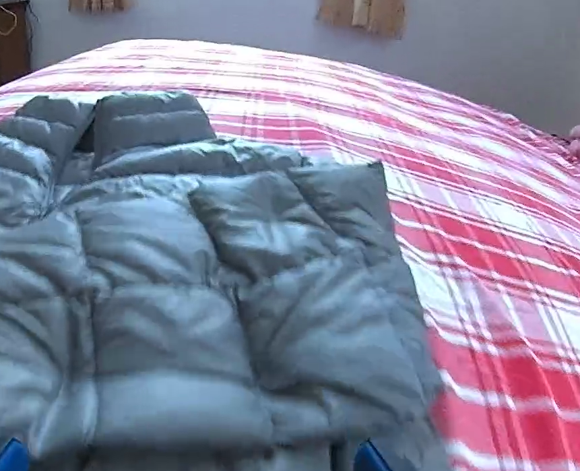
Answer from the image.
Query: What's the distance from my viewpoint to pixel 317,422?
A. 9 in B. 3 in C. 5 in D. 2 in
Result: C.
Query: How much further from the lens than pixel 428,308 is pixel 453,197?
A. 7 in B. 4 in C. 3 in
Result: A.
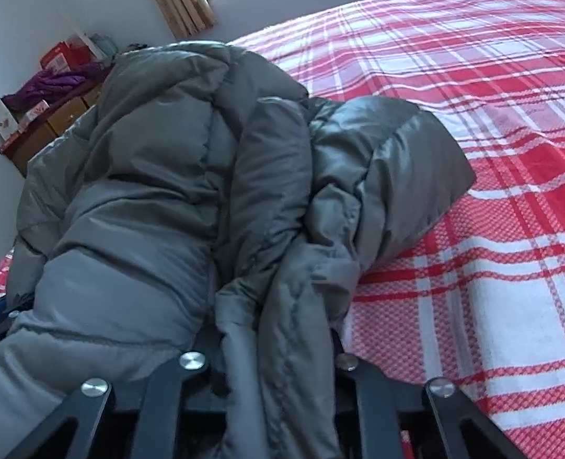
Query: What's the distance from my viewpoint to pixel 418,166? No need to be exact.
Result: 4 in.
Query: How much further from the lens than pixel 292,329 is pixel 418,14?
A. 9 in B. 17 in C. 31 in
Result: B.
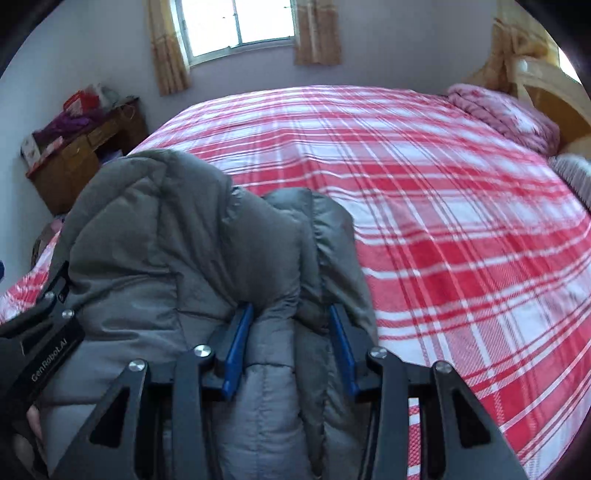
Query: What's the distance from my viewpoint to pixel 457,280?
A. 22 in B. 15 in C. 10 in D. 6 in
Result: D.
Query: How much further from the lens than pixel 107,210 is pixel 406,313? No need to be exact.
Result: 2 in.
